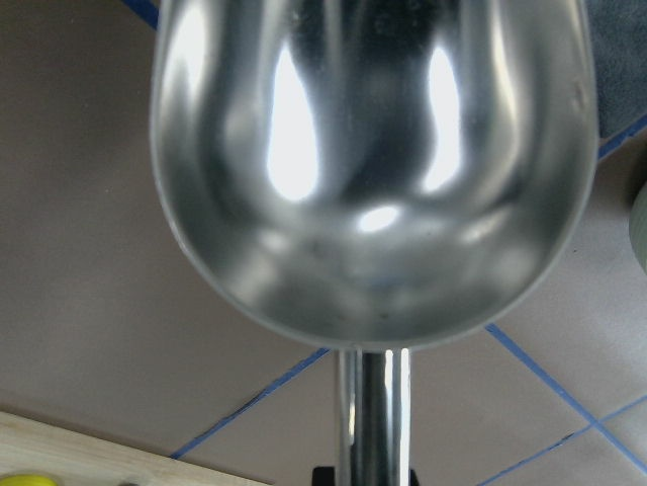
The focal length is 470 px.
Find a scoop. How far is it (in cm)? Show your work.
Position in the image: (374, 166)
Edges: (180, 243), (563, 243)
Size in the image = 563 − 180 = 383 px
Real size ≈ 10.0 cm
Distance = focal length × real size / size in the image = 470 × 10.0 / 383 = 12.3 cm
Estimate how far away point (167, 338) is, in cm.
38.8
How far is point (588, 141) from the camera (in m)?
0.140
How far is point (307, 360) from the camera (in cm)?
43.5
